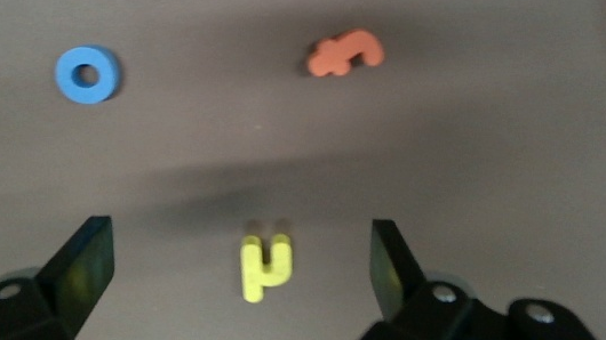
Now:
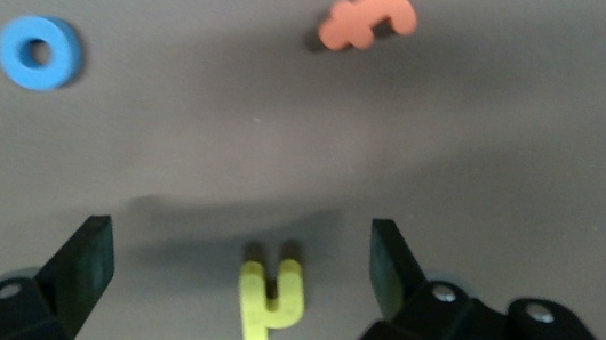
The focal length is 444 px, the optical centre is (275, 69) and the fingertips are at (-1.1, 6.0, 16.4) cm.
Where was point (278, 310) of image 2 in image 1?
[271, 273]
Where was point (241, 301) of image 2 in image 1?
[242, 265]
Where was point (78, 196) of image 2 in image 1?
[111, 184]
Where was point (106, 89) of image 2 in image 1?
[140, 102]
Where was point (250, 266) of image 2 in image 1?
[250, 239]
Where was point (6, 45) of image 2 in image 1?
[62, 69]
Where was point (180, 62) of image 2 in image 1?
[198, 82]
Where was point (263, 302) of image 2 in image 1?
[259, 266]
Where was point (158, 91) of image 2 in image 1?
[180, 104]
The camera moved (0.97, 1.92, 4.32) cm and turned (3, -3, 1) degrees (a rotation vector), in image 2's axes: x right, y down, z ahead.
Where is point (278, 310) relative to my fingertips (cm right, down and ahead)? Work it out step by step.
In image 1: (271, 273)
Lens distortion: small
With the camera's turn undone = (271, 273) rotated by (-3, 3, -1) degrees = (298, 302)
Shift in x = 298 − 278 = 20 px
Pixels from centre = 298 − 275 = 23 px
Depth = (focal length × move right − pixels from centre × move ahead) / shift = (444 × 0.97 − 23 × 4.32) / 20 = (430.68 − 99.36) / 20 = 331.32 / 20 = 16.6 cm
Right of the camera ≈ 0.1 cm
Down from the camera ≈ 9.2 cm
From the fingertips = (right, down, depth) − fingertips = (0.1, 9.2, 16.6) − (-1.1, 6.0, 16.4) = (1.2, 3.2, 0.2) cm
Between the fingers? no
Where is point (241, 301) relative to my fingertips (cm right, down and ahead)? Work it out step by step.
In image 1: (242, 265)
Lens distortion: small
With the camera's turn undone = (242, 265) rotated by (-3, 3, -1) degrees = (268, 293)
Shift in x = 268 − 241 = 27 px
Pixels from centre = 268 − 275 = -7 px
Depth = (focal length × move right − pixels from centre × move ahead) / shift = (444 × 0.97 − (-7) × 4.32) / 27 = (430.68 − (-30.24)) / 27 = 460.92 / 27 = 17.1 cm
Right of the camera ≈ -1.3 cm
Down from the camera ≈ 9.1 cm
From the fingertips = (right, down, depth) − fingertips = (-1.3, 9.1, 17.1) − (-1.1, 6.0, 16.4) = (-0.2, 3.1, 0.7) cm
Between the fingers? no
